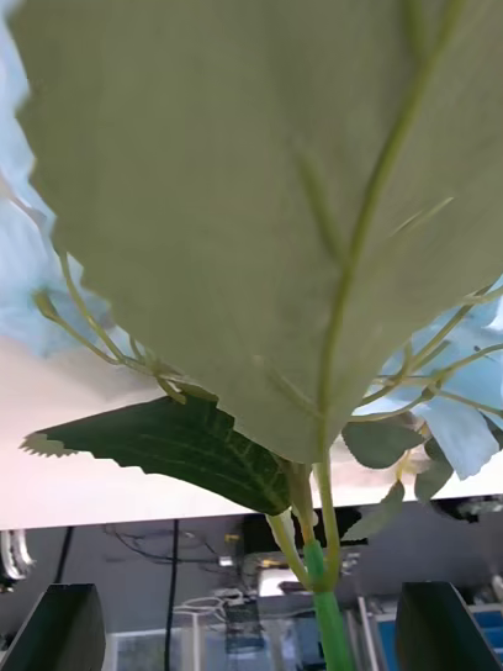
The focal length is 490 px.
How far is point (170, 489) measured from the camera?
0.899 ft

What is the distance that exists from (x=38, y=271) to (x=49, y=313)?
0.055ft

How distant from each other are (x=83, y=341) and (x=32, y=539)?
51.2 centimetres

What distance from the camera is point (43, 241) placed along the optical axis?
0.140 m

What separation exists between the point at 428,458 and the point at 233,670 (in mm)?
3687

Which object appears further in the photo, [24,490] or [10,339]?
[24,490]

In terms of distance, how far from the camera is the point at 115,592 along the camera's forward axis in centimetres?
282.1

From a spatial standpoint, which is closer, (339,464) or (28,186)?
(28,186)

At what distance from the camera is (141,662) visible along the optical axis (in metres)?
3.424

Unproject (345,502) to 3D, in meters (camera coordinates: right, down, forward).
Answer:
(0.062, 0.109, 0.314)

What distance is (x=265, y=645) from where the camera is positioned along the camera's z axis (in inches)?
127.47

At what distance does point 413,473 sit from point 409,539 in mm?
2554

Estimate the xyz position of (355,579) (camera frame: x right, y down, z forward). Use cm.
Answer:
(65.4, 153.1, 298.2)

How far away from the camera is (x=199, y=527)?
7.123ft

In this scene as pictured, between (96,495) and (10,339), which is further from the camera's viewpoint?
(96,495)

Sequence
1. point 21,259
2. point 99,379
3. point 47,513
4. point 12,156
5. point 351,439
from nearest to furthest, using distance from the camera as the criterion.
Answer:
point 12,156 → point 21,259 → point 99,379 → point 351,439 → point 47,513

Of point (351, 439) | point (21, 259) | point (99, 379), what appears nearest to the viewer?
point (21, 259)

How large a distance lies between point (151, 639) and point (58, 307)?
4143mm

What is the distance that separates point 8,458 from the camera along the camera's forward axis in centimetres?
23.0

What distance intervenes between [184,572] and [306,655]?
121.5 cm

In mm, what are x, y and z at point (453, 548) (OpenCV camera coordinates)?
(1136, 1201, 2694)

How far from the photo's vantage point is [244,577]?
2.335 metres

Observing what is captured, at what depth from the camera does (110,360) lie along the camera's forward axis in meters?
0.180
